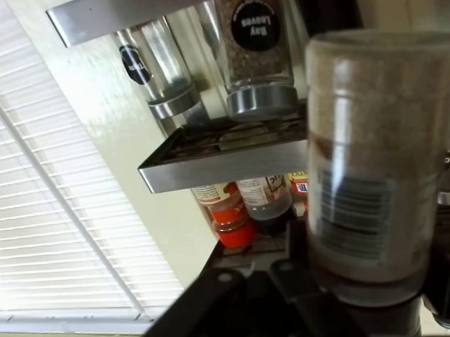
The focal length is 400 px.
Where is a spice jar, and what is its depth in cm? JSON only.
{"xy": [244, 25], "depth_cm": 23.3}
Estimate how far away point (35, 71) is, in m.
0.494
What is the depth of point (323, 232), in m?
0.131
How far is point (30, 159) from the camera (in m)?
0.580
